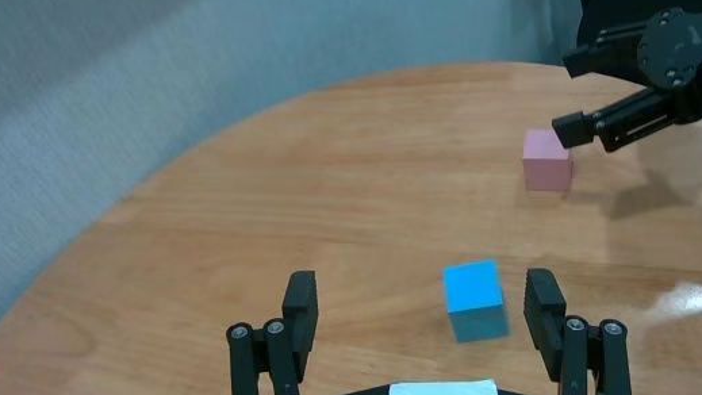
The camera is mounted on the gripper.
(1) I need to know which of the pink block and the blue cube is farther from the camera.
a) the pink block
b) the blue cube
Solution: a
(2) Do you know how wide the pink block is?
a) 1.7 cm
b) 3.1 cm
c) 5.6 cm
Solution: b
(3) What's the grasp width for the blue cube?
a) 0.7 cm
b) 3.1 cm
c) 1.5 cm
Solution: b
